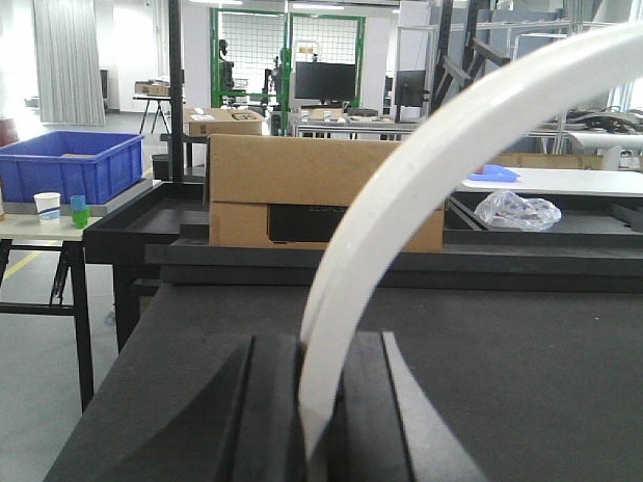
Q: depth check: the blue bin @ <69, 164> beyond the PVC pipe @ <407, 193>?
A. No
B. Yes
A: B. Yes
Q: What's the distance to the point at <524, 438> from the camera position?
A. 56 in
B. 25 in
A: B. 25 in
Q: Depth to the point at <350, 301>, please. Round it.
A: 3 in
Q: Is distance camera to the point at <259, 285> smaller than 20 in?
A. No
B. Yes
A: A. No
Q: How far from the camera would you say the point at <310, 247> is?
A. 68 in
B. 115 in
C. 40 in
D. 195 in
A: C. 40 in
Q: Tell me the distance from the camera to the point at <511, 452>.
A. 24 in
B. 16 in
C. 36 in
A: A. 24 in
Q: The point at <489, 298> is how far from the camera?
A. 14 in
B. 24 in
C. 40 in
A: C. 40 in
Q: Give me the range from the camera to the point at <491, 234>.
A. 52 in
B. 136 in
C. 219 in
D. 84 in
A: A. 52 in
